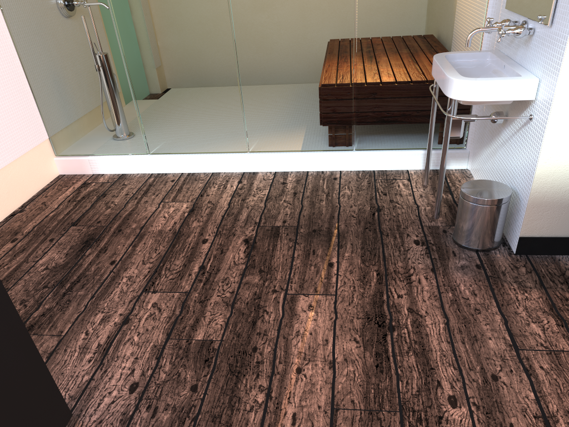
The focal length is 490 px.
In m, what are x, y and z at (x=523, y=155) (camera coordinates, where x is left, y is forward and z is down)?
(-1.04, 2.14, -0.34)

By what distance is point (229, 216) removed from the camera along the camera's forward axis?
2751 millimetres

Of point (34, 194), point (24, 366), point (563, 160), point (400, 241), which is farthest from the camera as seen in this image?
point (34, 194)

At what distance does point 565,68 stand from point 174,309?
176 centimetres

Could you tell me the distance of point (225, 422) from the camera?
157cm

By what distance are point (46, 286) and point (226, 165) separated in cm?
141

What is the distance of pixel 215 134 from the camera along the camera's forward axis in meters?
3.19

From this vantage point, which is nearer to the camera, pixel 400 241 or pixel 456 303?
pixel 456 303

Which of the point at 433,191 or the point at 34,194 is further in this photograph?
the point at 34,194

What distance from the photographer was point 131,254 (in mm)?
2454

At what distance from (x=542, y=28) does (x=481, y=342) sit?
126 cm

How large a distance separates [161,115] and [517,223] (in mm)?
2177

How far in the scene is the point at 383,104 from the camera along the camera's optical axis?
2960 mm

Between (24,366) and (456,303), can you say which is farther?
(456,303)

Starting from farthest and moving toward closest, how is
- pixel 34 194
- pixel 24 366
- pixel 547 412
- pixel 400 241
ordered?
pixel 34 194, pixel 400 241, pixel 547 412, pixel 24 366

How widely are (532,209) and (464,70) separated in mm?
779

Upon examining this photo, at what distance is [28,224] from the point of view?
2809mm

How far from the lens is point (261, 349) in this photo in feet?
6.00

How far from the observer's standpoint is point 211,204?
9.47 feet

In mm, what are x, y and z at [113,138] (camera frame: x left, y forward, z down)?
(1137, 3276, -632)

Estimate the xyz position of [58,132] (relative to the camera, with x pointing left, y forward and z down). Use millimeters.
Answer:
(1516, 3297, -673)

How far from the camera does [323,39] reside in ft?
9.20

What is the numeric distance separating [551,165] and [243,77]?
1.78 metres
